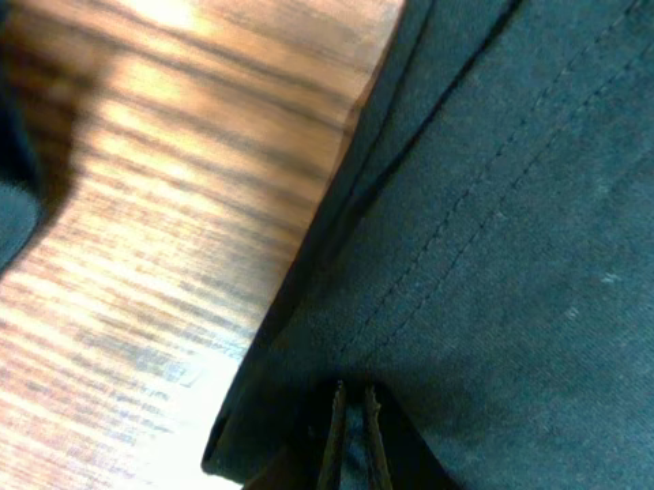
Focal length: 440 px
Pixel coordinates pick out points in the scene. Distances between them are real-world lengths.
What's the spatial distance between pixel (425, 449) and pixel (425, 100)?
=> 6.4 centimeters.
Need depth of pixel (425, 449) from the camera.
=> 6.4 centimeters.
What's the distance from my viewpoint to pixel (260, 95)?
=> 8.8 centimeters.
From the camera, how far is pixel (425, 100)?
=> 8.7 centimeters.
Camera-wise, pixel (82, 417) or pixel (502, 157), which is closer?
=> Pixel (502, 157).
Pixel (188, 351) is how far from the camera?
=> 10.0 centimeters.
